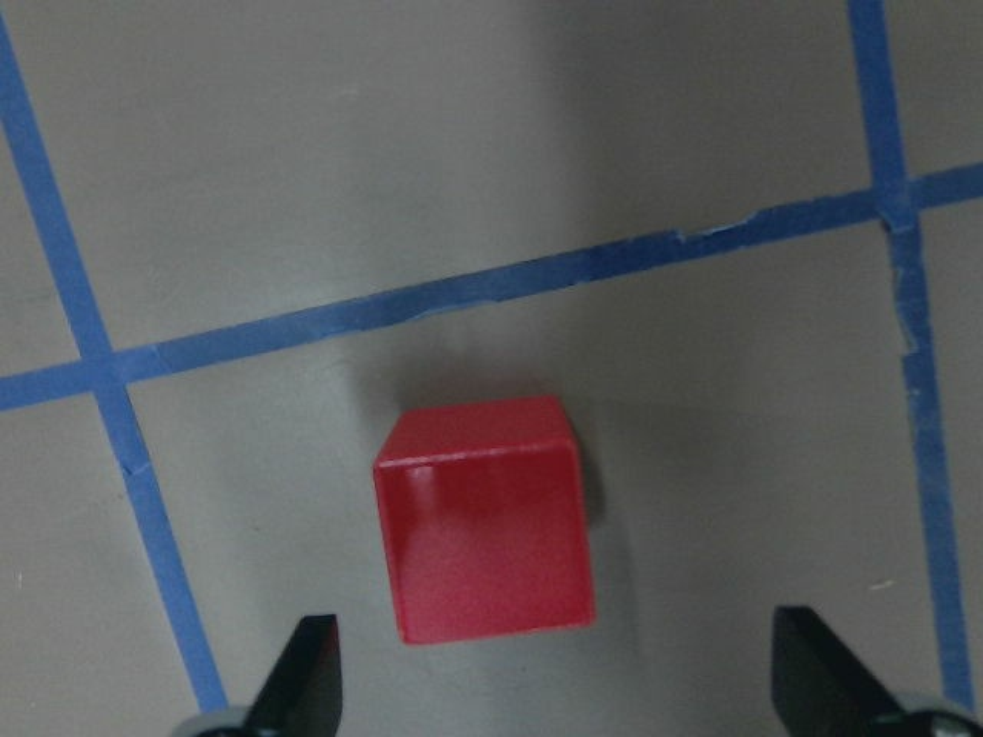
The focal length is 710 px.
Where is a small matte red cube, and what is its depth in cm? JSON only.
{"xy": [479, 492], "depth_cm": 16.9}
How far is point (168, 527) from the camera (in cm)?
22.1
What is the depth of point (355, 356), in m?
0.211
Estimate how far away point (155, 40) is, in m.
0.195
